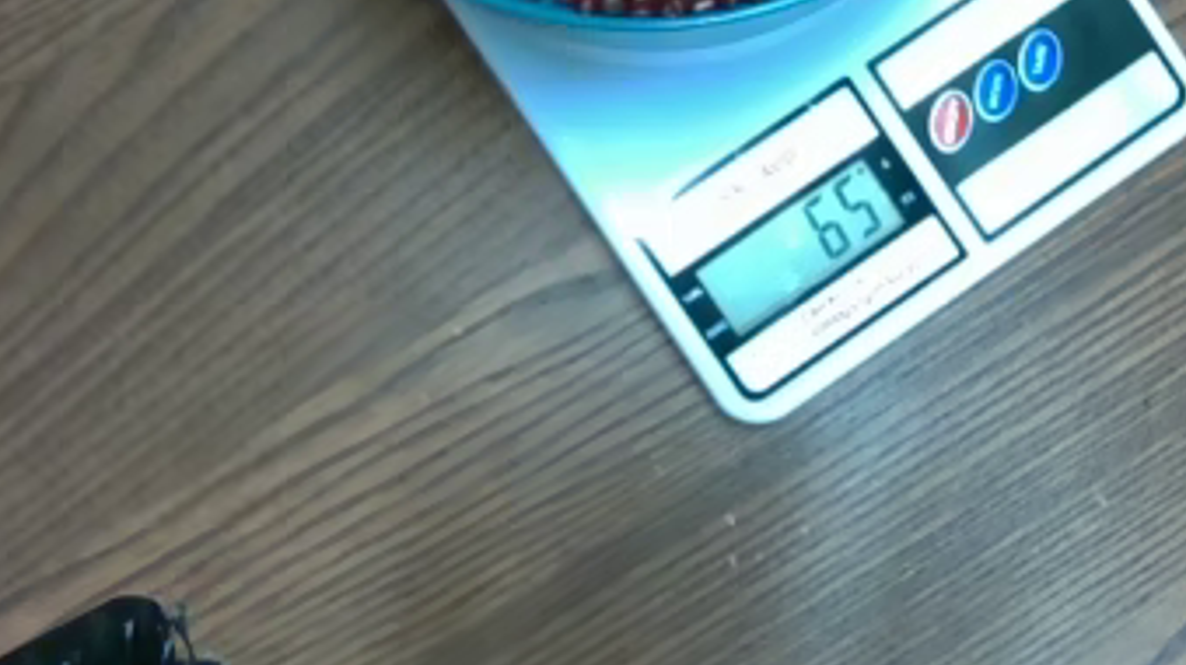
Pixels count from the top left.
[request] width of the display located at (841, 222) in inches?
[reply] Looks like 0.8 in.
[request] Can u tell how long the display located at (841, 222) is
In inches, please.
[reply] About 2.1 in.
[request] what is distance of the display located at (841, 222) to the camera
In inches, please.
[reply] It's about 11.4 in away.
